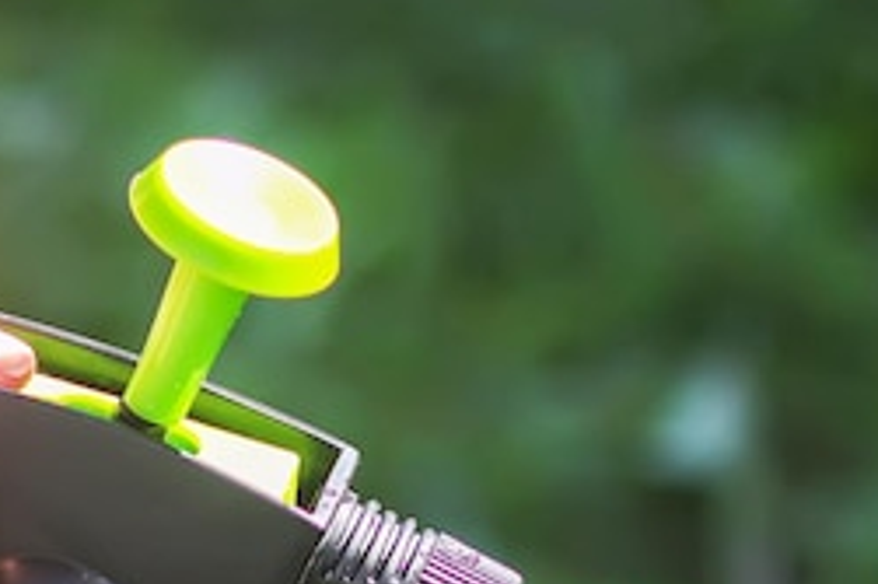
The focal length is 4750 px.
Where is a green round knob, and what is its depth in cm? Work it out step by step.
Location: (222, 257)
Edges: (148, 421), (267, 155)
Span in pixels = √((267 - 148)² + (421 - 155)²) = 291 px
Actual span ≈ 4.2 cm
Distance from the camera = focal length · actual span / span in pixels = 4750 · 4.2 / 291 = 68.6 cm
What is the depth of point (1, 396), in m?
0.712
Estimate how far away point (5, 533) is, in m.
0.716
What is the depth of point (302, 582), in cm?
71.4
